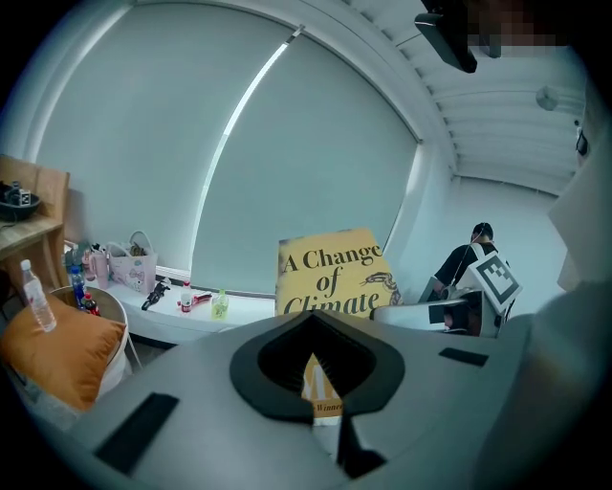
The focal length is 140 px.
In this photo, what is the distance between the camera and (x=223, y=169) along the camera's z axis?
2.235 ft

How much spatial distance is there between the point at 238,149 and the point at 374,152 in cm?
108.1

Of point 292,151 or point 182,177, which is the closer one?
point 182,177

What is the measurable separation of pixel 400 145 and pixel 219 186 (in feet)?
5.58

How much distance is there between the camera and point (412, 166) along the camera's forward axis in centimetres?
139.2

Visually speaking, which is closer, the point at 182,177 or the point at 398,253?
the point at 182,177

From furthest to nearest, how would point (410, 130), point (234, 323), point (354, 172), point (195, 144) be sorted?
point (410, 130), point (354, 172), point (234, 323), point (195, 144)

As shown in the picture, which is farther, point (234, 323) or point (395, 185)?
point (395, 185)

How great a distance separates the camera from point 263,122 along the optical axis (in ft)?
2.24

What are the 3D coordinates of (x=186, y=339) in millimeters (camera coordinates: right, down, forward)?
(-761, 615, 656)

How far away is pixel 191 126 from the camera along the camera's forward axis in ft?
1.73

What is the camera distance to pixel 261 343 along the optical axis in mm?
63

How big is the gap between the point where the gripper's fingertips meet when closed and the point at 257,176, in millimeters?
849

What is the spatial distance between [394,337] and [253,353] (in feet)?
0.24

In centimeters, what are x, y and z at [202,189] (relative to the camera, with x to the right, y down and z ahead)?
(-59.9, -30.2, 69.6)

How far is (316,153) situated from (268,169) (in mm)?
353

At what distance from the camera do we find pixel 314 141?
84.4cm

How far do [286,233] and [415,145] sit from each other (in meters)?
1.87

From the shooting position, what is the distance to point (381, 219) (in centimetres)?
135.8

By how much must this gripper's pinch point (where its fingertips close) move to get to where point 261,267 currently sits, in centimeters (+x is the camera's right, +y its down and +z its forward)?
(-31.7, 11.7, 84.1)

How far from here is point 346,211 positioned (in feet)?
3.70

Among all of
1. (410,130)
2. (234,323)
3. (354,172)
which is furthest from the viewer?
(410,130)

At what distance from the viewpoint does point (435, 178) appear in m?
1.37

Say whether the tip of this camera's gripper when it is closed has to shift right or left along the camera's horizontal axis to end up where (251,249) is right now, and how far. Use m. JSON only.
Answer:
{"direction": "left", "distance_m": 0.364}

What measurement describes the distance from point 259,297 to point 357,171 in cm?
129.1

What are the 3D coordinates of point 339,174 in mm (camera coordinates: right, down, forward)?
(245, -505, 1002)

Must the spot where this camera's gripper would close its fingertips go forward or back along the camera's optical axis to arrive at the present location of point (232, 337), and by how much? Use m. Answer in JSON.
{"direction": "back", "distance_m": 0.042}
